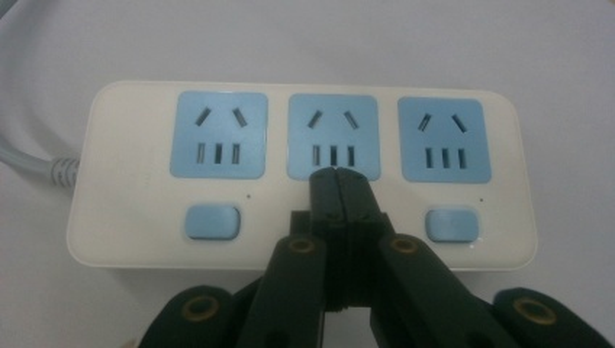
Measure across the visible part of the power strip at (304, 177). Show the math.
Actual size ≈ 16.3 cm
Edge pixels: (80, 173), (527, 182)
Size in the image = √((527 - 80)² + (182 - 173)²) = 447 px
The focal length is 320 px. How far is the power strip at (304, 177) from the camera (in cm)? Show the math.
Depth = focal length × actual size / size in the image = 320 × 16.3 / 447 = 11.7 cm
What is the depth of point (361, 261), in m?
0.077
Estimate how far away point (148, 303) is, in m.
0.129
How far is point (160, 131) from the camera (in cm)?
11.6
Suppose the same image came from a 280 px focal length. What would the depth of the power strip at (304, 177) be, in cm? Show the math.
Depth = focal length × actual size / size in the image = 280 × 16.3 / 447 = 10.2 cm
